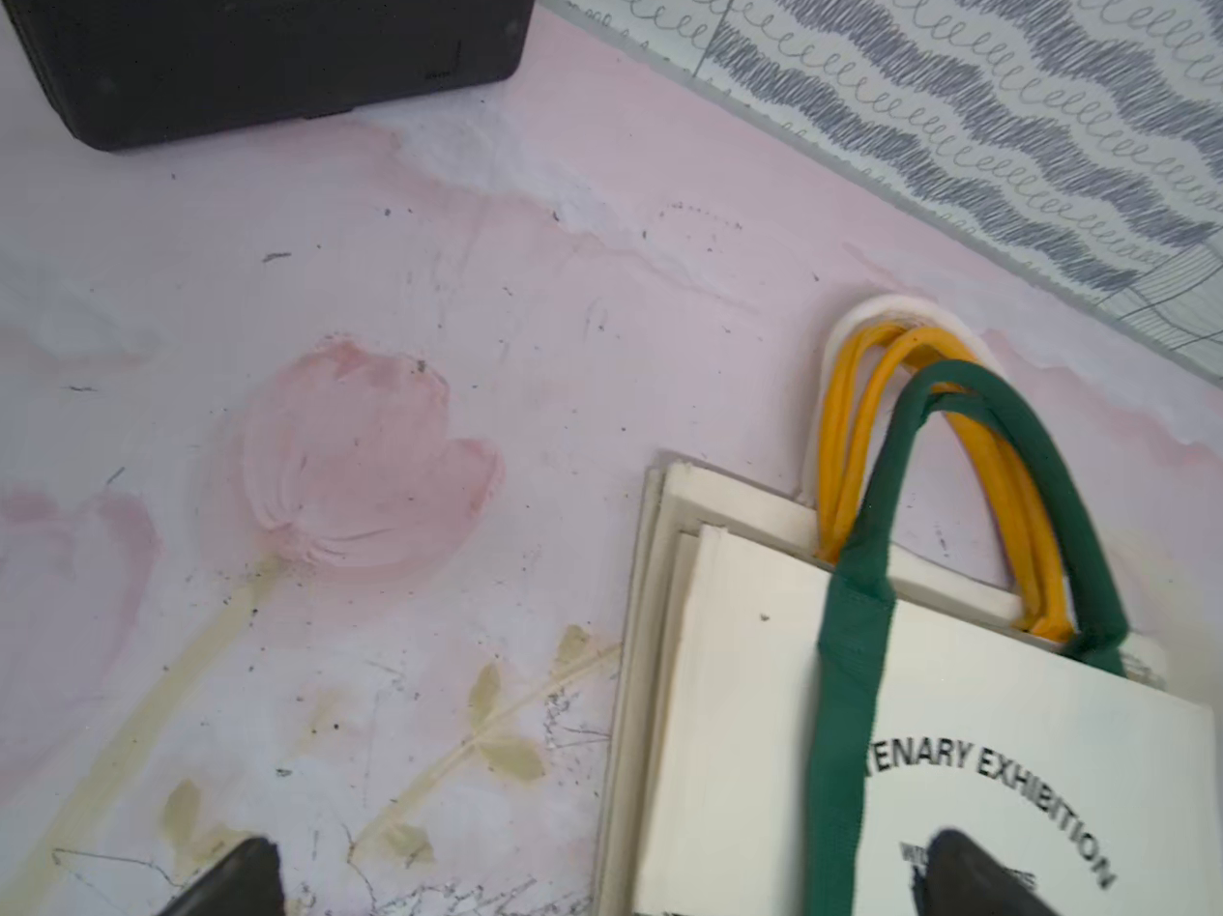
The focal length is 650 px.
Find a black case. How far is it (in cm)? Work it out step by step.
Position in the image: (261, 32)
Edge pixels: (21, 46), (524, 46)
Apparent size = 524 - 21 = 503 px
True size: about 22.6 cm
Distance = focal length * true size / apparent size = 650 * 22.6 / 503 = 29.2 cm
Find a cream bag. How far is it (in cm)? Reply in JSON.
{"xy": [995, 703], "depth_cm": 33.5}
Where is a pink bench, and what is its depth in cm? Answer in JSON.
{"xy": [189, 294], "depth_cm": 29.2}
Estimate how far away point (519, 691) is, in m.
0.29
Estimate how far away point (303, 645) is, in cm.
26.4
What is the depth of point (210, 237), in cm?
30.3
